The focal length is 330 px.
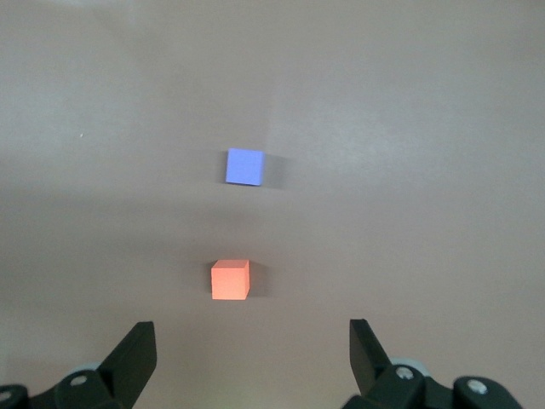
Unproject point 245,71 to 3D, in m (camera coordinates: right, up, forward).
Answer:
(-0.055, 0.256, 0.625)

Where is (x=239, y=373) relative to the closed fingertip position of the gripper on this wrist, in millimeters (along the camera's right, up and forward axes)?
(-63, -295, 529)

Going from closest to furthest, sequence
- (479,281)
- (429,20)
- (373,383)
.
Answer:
1. (373,383)
2. (429,20)
3. (479,281)

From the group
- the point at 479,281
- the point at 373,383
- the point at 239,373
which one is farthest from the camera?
the point at 239,373

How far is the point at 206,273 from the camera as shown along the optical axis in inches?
26.45

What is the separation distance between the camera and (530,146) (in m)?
0.610

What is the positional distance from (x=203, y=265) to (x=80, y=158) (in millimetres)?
330

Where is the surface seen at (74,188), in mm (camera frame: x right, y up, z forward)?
(-408, 35, 667)

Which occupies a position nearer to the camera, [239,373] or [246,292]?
[246,292]

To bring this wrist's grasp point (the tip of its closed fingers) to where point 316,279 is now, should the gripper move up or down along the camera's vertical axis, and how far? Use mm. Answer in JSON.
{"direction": "down", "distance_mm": 87}

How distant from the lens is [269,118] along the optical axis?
0.632 metres

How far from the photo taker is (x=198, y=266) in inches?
26.42

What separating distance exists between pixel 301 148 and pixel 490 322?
1.679ft

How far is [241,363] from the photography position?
69.0cm

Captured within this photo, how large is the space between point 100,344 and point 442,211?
756mm

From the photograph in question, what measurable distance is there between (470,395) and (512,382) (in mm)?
775

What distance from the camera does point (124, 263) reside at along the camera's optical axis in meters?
0.679

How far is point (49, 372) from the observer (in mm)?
715

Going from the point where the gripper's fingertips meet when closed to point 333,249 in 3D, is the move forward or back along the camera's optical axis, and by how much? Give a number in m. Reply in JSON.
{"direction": "forward", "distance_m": 0.489}

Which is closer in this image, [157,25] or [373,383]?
[373,383]

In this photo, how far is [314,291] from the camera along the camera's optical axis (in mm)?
664

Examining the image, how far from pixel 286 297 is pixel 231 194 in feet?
0.775

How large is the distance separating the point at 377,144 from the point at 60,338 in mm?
777

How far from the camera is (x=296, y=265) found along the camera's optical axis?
66.0 centimetres

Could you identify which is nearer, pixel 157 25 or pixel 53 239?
pixel 157 25

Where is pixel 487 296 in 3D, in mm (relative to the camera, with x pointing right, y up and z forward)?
(421, -180, 646)

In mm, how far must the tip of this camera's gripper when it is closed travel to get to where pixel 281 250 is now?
496
